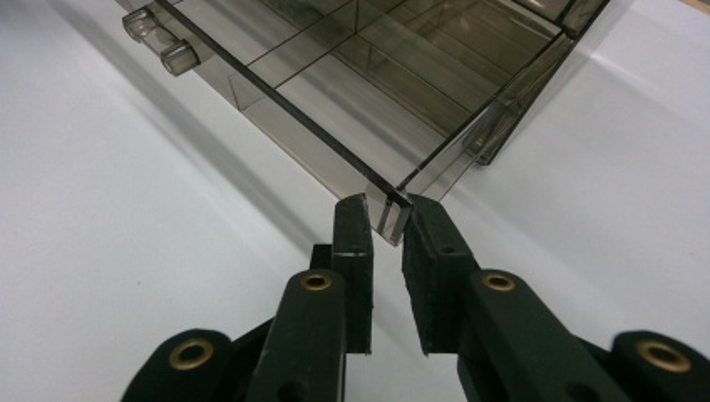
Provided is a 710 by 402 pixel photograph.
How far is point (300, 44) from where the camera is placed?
0.208 metres

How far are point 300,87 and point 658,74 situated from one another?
22.8 cm

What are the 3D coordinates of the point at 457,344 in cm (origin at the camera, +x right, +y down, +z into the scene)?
(2.1, 3.0, 7.5)

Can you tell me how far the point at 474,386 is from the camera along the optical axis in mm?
64

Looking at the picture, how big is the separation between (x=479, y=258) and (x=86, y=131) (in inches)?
7.16

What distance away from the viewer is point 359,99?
191 mm

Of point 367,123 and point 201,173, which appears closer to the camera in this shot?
point 201,173

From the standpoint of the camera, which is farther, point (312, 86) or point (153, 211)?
point (312, 86)

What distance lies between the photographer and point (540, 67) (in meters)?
0.115

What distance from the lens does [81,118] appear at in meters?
0.166

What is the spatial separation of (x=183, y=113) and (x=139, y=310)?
0.306 ft

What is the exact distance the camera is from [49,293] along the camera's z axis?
0.415ft

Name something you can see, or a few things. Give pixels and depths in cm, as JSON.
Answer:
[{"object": "lid", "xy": [335, 92], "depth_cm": 19.2}]

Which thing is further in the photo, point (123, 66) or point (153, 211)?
point (123, 66)

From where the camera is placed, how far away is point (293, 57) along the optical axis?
20.3 centimetres

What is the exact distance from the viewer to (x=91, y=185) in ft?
0.490

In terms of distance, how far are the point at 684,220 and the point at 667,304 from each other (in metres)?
0.050

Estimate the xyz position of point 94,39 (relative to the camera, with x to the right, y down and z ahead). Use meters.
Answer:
(-0.138, -0.086, 0.192)
